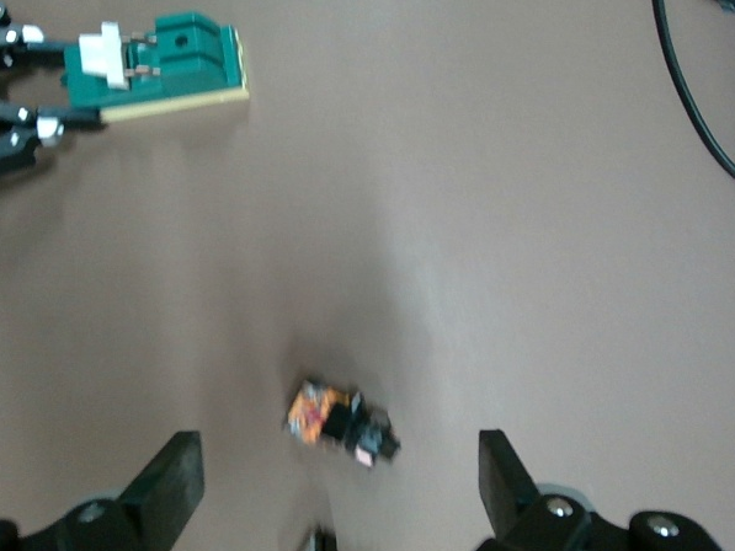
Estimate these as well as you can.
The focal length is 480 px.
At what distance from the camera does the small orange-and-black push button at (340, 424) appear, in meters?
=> Maybe 0.310 meters.
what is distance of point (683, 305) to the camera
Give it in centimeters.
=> It's roughly 33.7 centimeters from the lens.
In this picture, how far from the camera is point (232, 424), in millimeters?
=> Approximately 341 millimeters.
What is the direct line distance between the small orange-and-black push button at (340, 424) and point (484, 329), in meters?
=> They're about 0.121 meters apart.
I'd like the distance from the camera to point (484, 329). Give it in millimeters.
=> Maybe 340 millimeters.
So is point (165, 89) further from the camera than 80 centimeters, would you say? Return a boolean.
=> false
